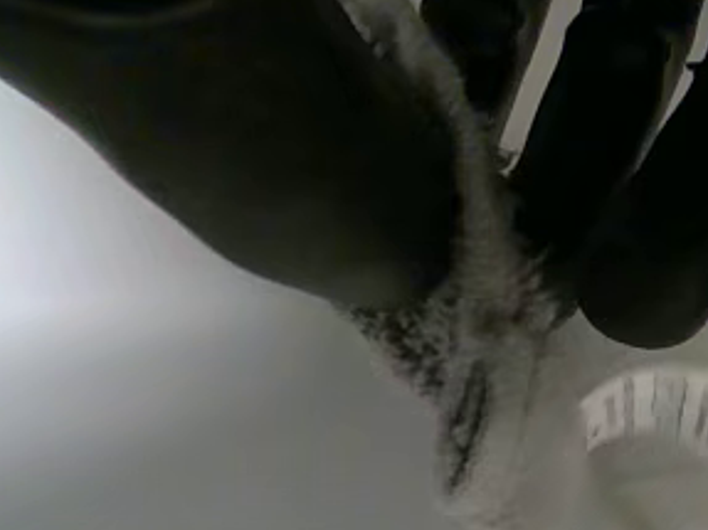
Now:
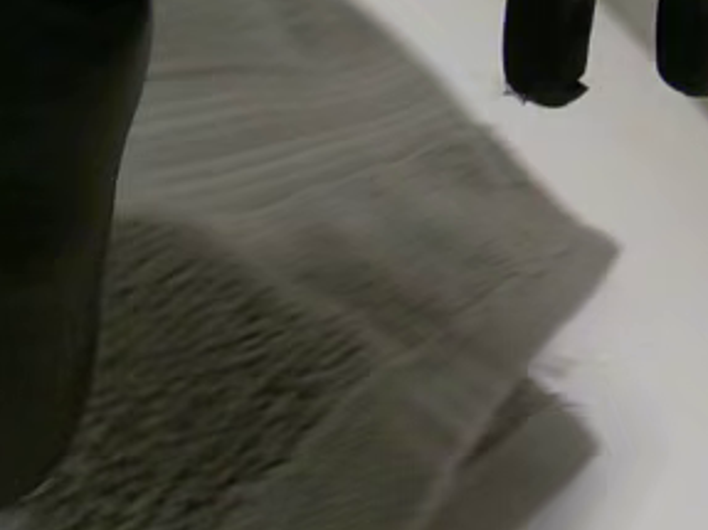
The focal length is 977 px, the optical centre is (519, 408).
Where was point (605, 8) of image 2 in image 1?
out of view
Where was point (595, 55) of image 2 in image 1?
out of view
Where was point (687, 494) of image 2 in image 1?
out of view
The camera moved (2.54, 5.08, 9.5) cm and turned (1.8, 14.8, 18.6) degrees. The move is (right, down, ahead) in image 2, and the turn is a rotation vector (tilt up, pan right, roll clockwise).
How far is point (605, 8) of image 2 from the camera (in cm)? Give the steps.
In image 1: out of view, so can't triangulate
Depth by eye ~ 61.9 cm
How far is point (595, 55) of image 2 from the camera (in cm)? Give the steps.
In image 1: out of view, so can't triangulate
Depth by eye ~ 53.9 cm
